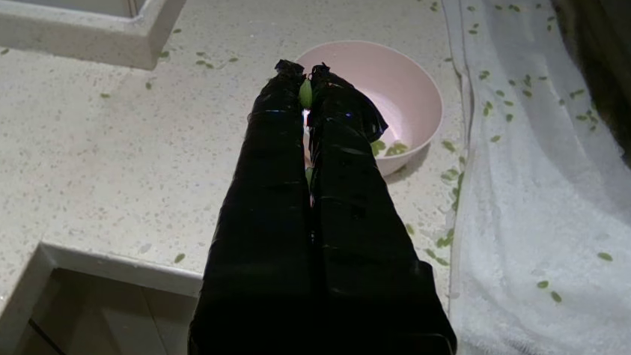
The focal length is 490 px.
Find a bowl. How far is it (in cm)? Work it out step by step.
Position in the image: (407, 88)
Edges: (343, 41), (425, 151)
Apparent size = sqrt((425 - 343)^2 + (151 - 41)^2) = 137 px
Physical size ≈ 10.8 cm
Distance = focal length * physical size / apparent size = 490 * 10.8 / 137 = 38.6 cm
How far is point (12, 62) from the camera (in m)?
0.425
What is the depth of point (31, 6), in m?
0.411
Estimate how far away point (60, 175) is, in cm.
35.5
